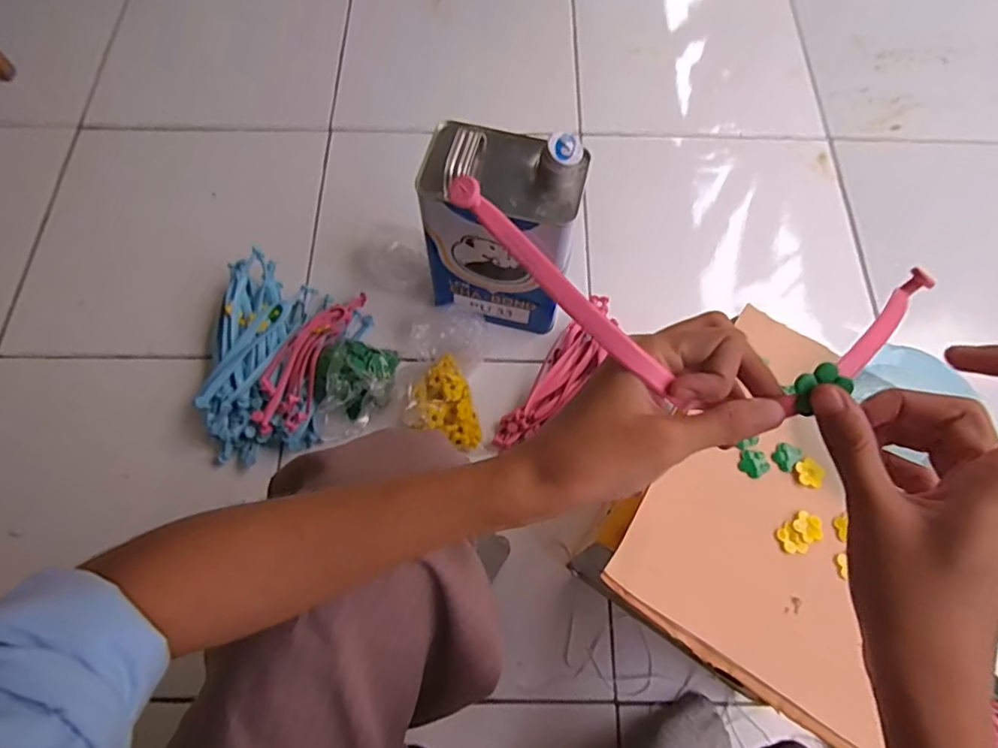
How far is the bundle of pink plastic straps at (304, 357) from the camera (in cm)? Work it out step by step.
Edges: (332, 304), (266, 439)
Real size ≈ 19.1 cm
Apparent size = √((332 − 266)² + (439 − 304)²) = 150 px
Focal length ≈ 580 px
Depth = focal length × real size / apparent size = 580 × 19.1 / 150 = 73.9 cm
